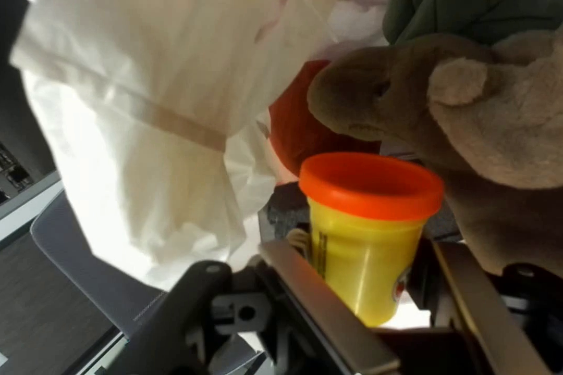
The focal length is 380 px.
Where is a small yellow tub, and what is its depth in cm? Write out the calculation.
Pixel: (364, 260)
Edges: (309, 210), (415, 255)
Size in pixels = √((415 - 309)² + (255 - 210)²) = 115 px
Real size ≈ 3.9 cm
Distance = focal length × real size / size in pixels = 380 × 3.9 / 115 = 12.9 cm
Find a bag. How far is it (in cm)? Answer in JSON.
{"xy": [155, 157], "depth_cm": 11.0}
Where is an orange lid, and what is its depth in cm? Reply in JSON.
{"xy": [371, 183], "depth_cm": 12.9}
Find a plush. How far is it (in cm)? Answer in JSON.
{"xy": [520, 120], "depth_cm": 11.7}
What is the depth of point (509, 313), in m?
0.094
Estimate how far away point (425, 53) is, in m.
0.140
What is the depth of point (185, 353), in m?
0.083
